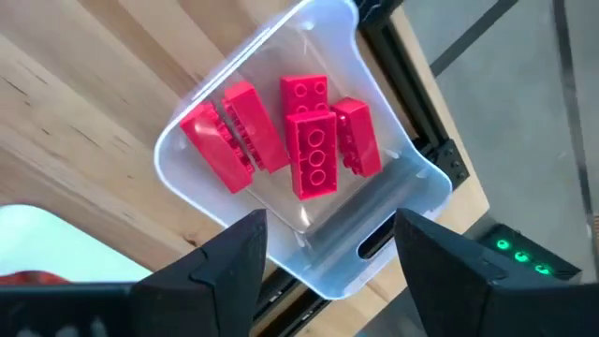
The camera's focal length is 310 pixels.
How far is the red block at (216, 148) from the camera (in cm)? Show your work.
Actual size ~ 2.5 cm
Edge pixels: (204, 158), (233, 137)
Size in pixels = sqrt((233 - 204)**2 + (158 - 137)**2) = 36 px
Depth = focal length * actual size / size in pixels = 310 * 2.5 / 36 = 21.5 cm
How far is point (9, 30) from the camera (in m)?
0.174
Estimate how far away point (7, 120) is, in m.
0.189
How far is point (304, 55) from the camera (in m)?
0.241
